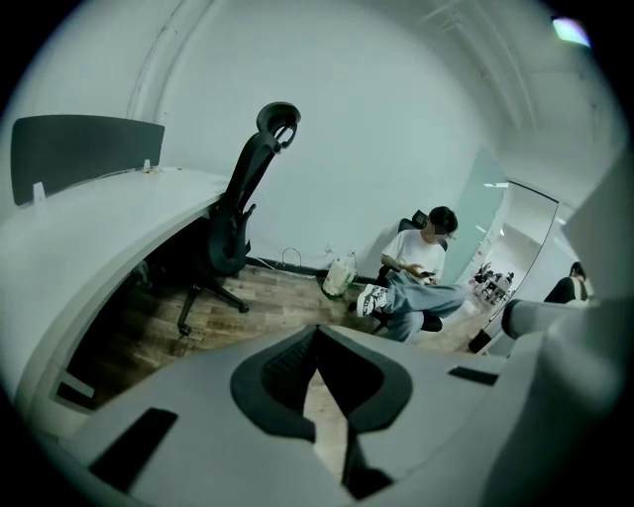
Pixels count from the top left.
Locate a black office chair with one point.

(233, 223)

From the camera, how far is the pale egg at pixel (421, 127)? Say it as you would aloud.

no pale egg in view

